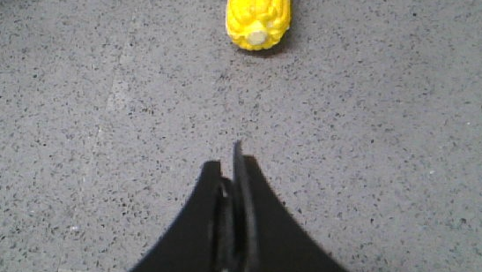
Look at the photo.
The corn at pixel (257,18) sits 209 millimeters from the gripper's fingertips.
